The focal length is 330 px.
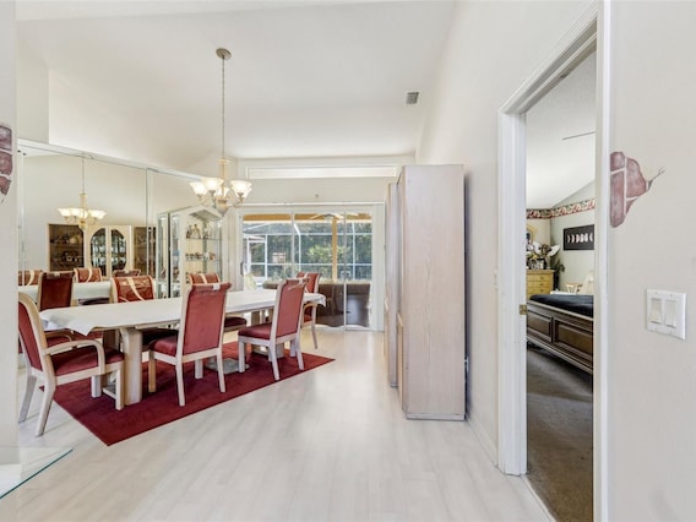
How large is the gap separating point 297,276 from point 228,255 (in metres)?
1.29

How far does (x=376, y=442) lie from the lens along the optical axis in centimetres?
211

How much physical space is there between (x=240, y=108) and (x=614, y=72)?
4.21 m

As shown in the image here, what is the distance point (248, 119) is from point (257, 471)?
4.22 meters

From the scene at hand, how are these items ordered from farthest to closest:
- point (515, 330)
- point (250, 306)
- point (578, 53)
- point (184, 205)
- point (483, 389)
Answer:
point (184, 205), point (250, 306), point (483, 389), point (515, 330), point (578, 53)

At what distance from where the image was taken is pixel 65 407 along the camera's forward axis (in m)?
2.55

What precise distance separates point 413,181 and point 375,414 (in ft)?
5.78

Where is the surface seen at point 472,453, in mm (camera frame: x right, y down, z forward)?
(745, 1159, 1988)

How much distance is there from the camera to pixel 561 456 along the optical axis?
6.50 ft

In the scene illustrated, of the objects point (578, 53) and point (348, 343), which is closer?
point (578, 53)

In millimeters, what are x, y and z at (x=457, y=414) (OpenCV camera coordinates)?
(793, 1116, 2400)

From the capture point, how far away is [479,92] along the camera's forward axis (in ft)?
7.37

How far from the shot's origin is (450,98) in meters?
3.00

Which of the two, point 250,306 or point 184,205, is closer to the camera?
point 250,306

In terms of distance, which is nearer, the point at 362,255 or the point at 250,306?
the point at 250,306

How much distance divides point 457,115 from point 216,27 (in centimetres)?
232

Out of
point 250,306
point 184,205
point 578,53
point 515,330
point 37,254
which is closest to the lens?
point 578,53

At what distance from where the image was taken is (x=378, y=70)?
3562 millimetres

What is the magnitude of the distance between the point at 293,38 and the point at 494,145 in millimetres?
2294

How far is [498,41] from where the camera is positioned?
76.1 inches

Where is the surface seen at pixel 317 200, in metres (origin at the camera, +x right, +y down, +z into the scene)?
(-0.51, -1.02, 5.54)

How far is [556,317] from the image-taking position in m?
3.56

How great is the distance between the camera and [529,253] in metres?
6.94
